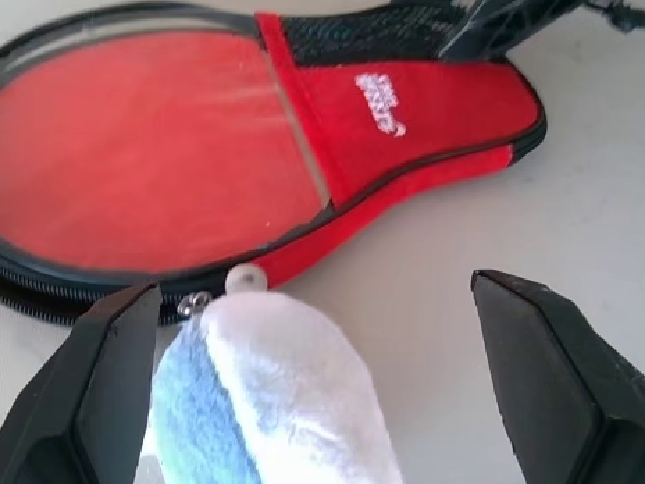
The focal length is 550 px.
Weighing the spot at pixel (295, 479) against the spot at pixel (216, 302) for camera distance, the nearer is the spot at pixel (295, 479).
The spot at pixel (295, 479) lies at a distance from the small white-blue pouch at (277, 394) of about 2.0 centimeters.
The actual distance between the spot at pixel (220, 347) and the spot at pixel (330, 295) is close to 9.7 centimeters.
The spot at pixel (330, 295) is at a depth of 22.9 centimeters.
